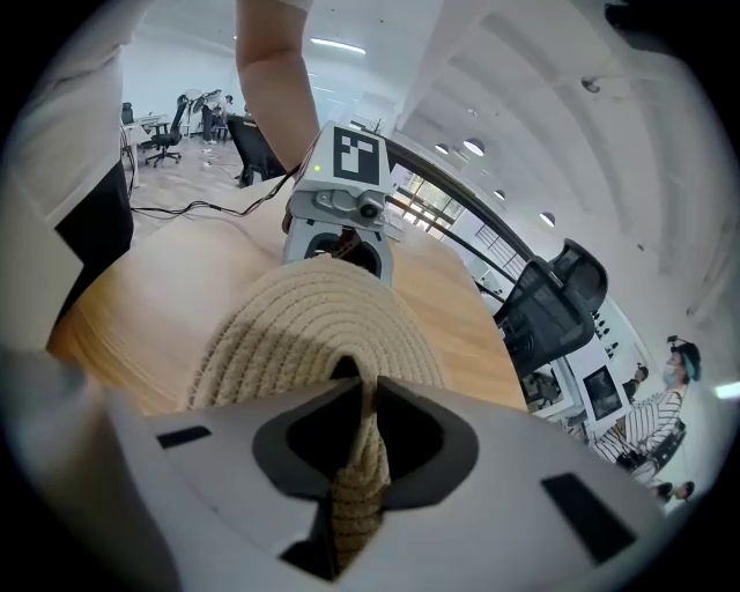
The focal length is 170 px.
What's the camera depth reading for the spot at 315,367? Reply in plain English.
It's 103 mm away.
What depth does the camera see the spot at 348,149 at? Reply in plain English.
The spot at 348,149 sits about 134 mm away.
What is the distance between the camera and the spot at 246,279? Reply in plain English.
200 mm, roughly.
